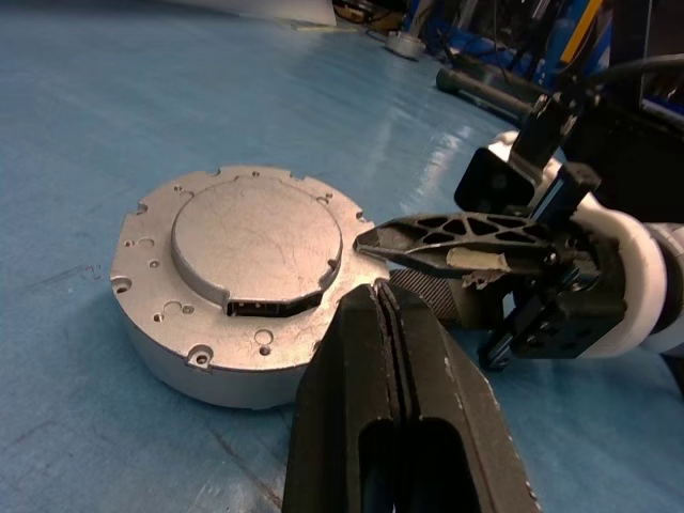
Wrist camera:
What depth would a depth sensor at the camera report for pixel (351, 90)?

Close to 545 mm.

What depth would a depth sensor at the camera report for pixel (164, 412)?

Close to 131 mm.

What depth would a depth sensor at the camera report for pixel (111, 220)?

Close to 195 mm.

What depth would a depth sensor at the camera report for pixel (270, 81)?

Close to 459 mm.

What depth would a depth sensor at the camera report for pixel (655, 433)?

Close to 199 mm.

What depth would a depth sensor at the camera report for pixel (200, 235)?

Close to 127 mm.

